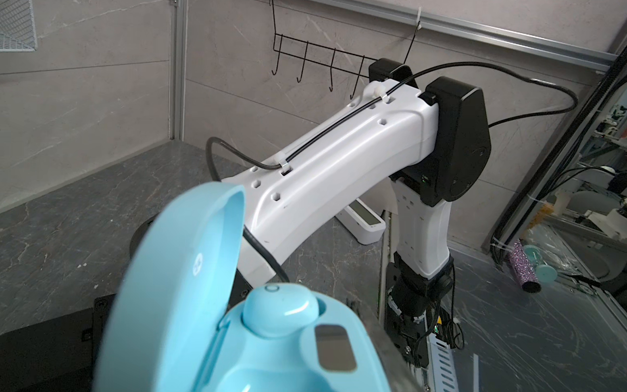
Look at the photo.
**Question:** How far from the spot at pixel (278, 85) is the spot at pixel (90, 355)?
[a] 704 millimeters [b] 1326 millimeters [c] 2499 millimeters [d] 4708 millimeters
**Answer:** [a] 704 millimeters

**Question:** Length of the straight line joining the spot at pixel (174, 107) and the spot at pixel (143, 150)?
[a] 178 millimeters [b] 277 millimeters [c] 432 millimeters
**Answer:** [a] 178 millimeters

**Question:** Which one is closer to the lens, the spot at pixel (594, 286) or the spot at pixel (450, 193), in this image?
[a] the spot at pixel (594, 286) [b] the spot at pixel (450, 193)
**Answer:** [b] the spot at pixel (450, 193)

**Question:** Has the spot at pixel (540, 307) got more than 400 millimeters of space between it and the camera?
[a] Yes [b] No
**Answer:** [a] Yes

